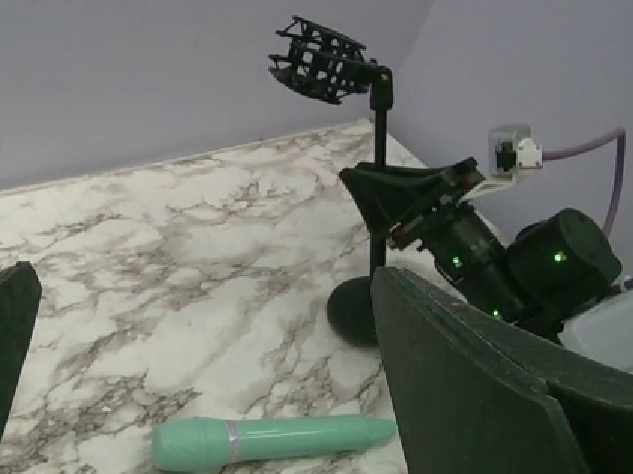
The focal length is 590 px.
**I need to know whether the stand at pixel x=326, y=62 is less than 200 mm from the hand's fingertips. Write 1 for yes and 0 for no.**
0

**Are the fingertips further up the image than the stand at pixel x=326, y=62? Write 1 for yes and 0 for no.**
0

